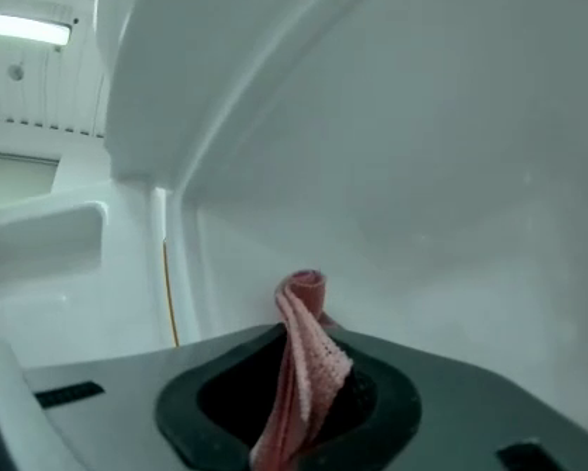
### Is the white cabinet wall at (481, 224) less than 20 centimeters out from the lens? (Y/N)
Y

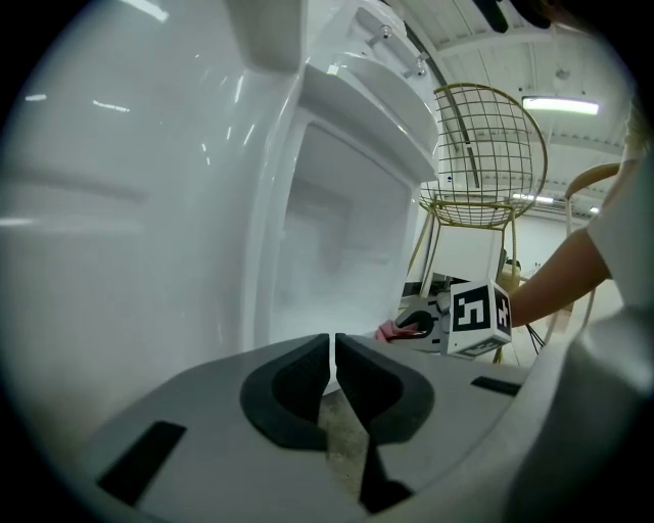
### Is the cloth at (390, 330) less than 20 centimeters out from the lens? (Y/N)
N

